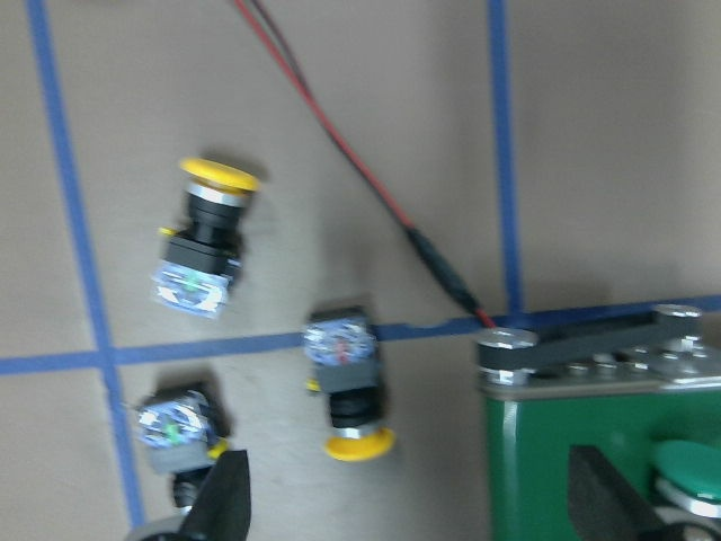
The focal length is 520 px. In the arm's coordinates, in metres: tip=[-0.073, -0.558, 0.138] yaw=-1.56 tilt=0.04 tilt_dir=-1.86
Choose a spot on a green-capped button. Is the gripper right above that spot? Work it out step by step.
Green-capped button: pixel (690, 464)
Going straight down, the gripper lands at: (378, 348)
Offset right in the image ≈ 0.143 m
Offset up in the image ≈ -0.045 m
Image right, in the arm's axes = (cos(yaw), sin(yaw)) = (cos(-1.56), sin(-1.56)) = (0.011, -1.000)
Image up, in the arm's axes = (-sin(yaw), cos(yaw)) = (1.000, 0.011)
Move = offset right × image right + offset up × image up = 0.143 × (0.011, -1.000) + (-0.045) × (1.000, 0.011) = (-0.043, -0.143) m
Goal = tip + move = (-0.073, -0.558) + (-0.043, -0.143) = (-0.116, -0.701) m
Distance to move = √((-0.043)² + (-0.143)²) = 0.149 m
Lined up (within 0.02 m)? 0.149 ≥ 0.02, so no
